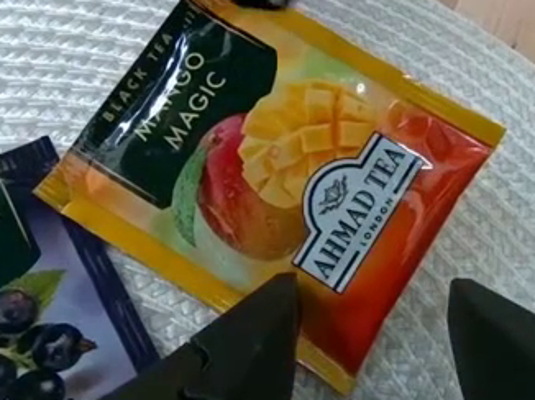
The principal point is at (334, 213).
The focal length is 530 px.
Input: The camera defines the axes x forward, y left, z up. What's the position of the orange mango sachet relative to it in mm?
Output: (104, 7, 4)
